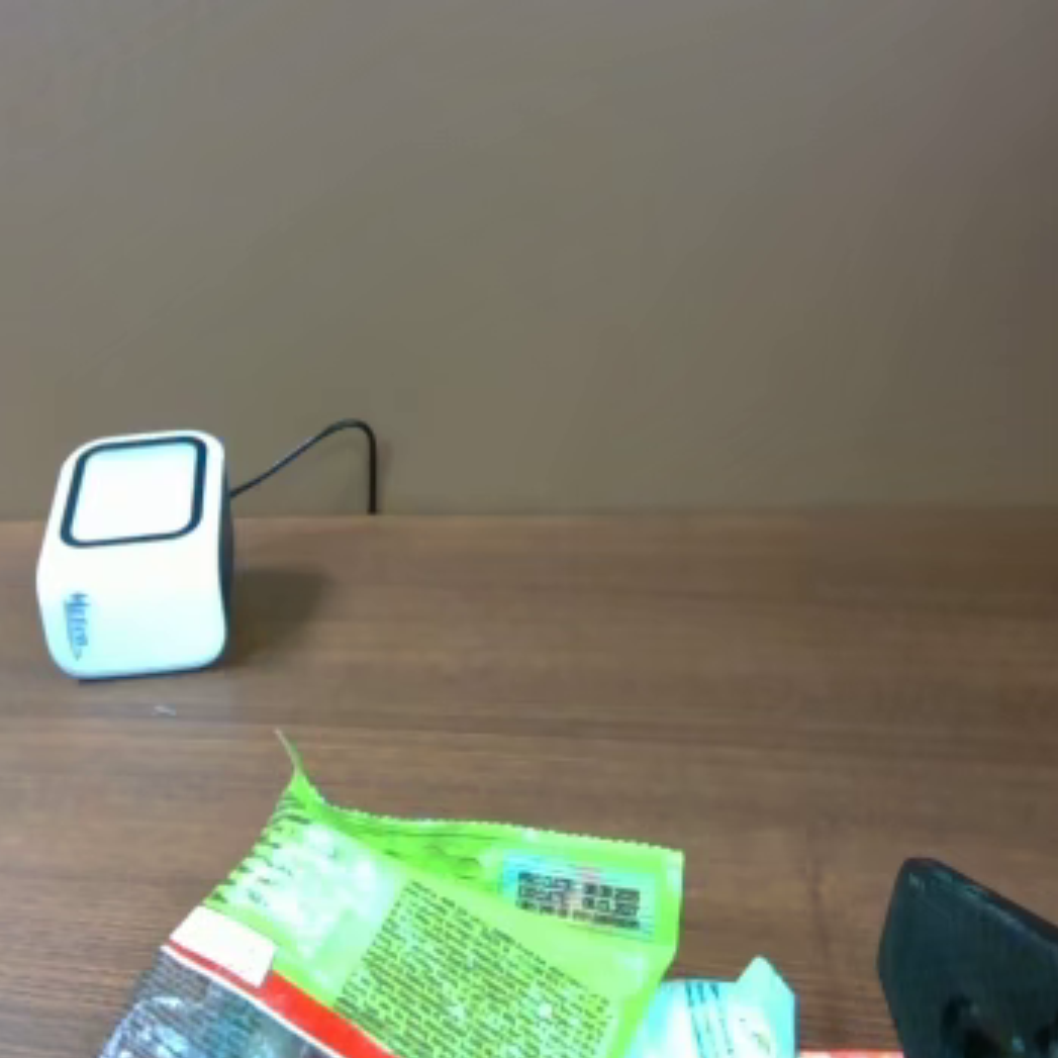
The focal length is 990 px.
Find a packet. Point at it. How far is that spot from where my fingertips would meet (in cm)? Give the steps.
Where the fingertips would meet: at (406, 904), depth ≈ 9.5 cm
Packet: at (413, 953), depth ≈ 24.7 cm
Ahead = object depth - fingertip depth = 24.7 - 9.5 = 15.2 cm
Right of the fingertips ≈ 0.1 cm
Down from the fingertips ≈ 6.8 cm
Total distance = √(ahead² + right² + down²) = √(15.2² + 0.1² + 6.8²) = 16.7 cm
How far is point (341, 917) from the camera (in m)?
0.255
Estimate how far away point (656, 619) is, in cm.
50.3
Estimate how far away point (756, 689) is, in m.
0.442
